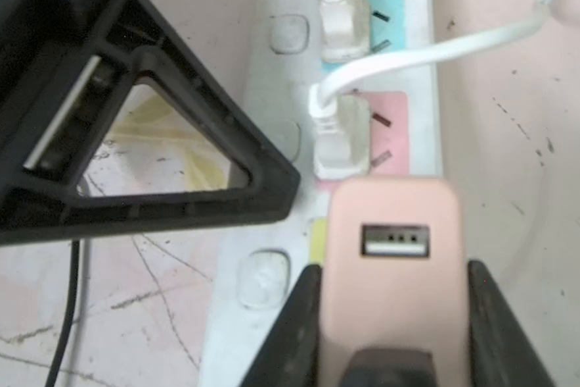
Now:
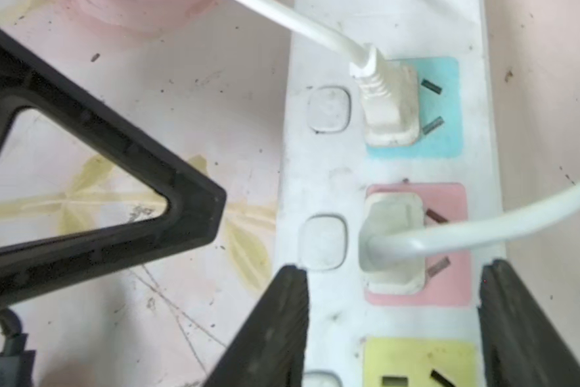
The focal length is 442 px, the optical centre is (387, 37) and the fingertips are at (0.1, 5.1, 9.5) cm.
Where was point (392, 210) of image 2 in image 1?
[341, 108]
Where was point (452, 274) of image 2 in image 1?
[394, 165]
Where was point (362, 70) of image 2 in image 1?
out of view
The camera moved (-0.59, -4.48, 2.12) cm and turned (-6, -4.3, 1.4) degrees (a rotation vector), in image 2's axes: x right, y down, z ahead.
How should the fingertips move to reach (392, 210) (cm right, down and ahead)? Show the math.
Match in image 1: (341, 108)
Lens distortion: small
With the camera's turn undone = (341, 108) rotated by (6, 4.3, -1.4) degrees = (376, 62)
Shift in y = 62 - 210 = -148 px
Pixels from centre = 62 - 37 = 25 px
Depth = (focal length × move down - pixels from centre × move ahead) / shift = (442 × (-4.48) - 25 × 2.12) / (-148) = (-1980.16 - 53) / (-148) = -2033.16 / (-148) = 13.7 cm
Right of the camera ≈ 0.1 cm
Down from the camera ≈ 5.0 cm
Offset = (right, down, depth) - fingertips = (0.1, 5.0, 13.7) - (0.1, 5.1, 9.5) = (0.0, -0.1, 4.2) cm
Between the fingers? no
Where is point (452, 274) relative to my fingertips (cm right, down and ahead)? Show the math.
Match in image 1: (394, 165)
Lens distortion: small
With the camera's turn undone = (394, 165) rotated by (6, 4.3, -1.4) degrees = (429, 116)
Shift in y = 116 - 274 = -158 px
Pixels from centre = 116 - 37 = 79 px
Depth = (focal length × move down - pixels from centre × move ahead) / shift = (442 × (-4.48) - 79 × 2.12) / (-158) = (-1980.16 - 167.48) / (-158) = -2147.64 / (-158) = 13.6 cm
Right of the camera ≈ 2.0 cm
Down from the camera ≈ 6.8 cm
Offset = (right, down, depth) - fingertips = (2.0, 6.8, 13.6) - (0.1, 5.1, 9.5) = (1.9, 1.7, 4.1) cm
Between the fingers? no
